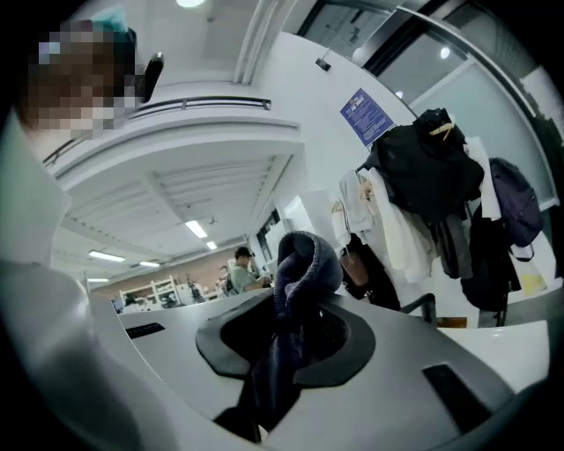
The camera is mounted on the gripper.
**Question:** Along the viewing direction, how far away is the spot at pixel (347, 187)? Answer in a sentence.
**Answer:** The camera sees the spot at pixel (347, 187) at a depth of 0.90m.

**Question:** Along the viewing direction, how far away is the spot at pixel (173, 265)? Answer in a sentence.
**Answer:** The camera sees the spot at pixel (173, 265) at a depth of 3.81m.

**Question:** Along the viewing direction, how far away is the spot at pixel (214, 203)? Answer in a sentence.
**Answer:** The camera sees the spot at pixel (214, 203) at a depth of 2.57m.

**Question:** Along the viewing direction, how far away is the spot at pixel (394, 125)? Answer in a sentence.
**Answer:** The camera sees the spot at pixel (394, 125) at a depth of 0.66m.

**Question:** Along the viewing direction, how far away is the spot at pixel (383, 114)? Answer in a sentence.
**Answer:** The camera sees the spot at pixel (383, 114) at a depth of 0.69m.

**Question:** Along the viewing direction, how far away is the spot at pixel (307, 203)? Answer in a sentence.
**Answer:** The camera sees the spot at pixel (307, 203) at a depth of 1.33m.

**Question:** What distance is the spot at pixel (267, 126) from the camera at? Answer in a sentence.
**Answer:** The spot at pixel (267, 126) is at a depth of 1.40m.

